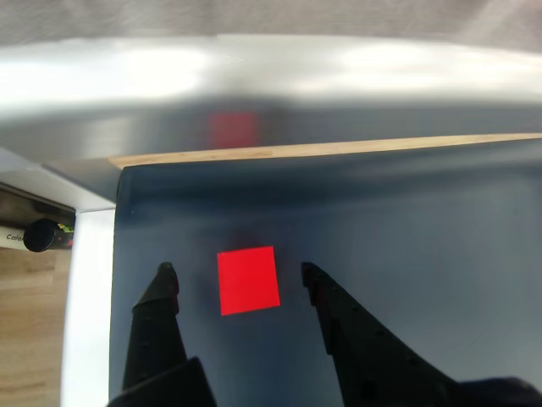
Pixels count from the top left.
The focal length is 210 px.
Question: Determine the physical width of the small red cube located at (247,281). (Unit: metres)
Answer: 0.030

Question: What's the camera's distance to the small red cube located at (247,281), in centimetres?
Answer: 10.8

